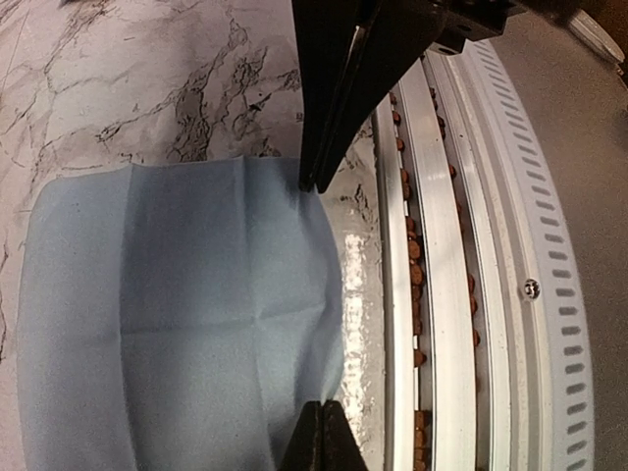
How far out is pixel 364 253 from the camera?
130mm

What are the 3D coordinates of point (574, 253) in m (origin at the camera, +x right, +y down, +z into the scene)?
(0.153, 0.007, 0.160)

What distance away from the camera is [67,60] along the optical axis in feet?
0.473

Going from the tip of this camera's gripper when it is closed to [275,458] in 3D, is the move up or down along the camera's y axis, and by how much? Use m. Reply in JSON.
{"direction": "down", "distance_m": 0.019}

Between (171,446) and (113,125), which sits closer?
(171,446)

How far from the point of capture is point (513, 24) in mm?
292

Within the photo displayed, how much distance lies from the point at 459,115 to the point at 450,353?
14.2 centimetres

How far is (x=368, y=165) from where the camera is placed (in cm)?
14.8

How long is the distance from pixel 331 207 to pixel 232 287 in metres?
0.051

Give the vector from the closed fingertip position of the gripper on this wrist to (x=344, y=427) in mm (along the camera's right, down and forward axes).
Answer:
(5, -6, -17)

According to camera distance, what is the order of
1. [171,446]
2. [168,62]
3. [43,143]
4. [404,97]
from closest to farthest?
1. [171,446]
2. [43,143]
3. [168,62]
4. [404,97]

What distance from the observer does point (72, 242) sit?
0.352 ft

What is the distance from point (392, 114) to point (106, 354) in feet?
0.574

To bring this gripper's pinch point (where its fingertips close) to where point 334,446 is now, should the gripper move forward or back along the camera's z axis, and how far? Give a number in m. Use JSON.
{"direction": "back", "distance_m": 0.026}

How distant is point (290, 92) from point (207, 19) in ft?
0.306

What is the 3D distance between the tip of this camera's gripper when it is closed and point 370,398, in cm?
2.3

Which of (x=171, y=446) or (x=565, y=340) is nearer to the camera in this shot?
(x=171, y=446)

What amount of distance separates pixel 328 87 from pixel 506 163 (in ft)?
0.443

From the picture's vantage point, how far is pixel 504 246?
0.488 feet

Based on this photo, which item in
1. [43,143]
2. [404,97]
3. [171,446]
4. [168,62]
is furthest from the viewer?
[404,97]

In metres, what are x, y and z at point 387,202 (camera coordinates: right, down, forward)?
(0.029, -0.018, 0.144)

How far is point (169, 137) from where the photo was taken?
0.134 meters

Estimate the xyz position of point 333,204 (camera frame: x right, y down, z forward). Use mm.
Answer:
(5, -16, 136)

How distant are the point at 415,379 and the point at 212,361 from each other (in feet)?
0.250

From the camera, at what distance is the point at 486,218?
0.154 m

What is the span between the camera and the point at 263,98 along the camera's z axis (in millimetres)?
153

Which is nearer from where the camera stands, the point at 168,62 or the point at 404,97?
the point at 168,62
